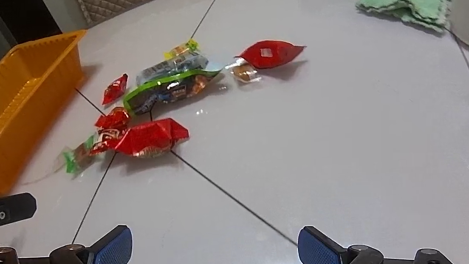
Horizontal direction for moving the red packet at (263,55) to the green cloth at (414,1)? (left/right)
right
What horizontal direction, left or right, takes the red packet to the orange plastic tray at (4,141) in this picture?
left
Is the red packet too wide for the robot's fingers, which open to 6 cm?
no
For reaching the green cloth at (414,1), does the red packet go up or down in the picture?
up
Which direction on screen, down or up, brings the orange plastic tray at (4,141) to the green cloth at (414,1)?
up
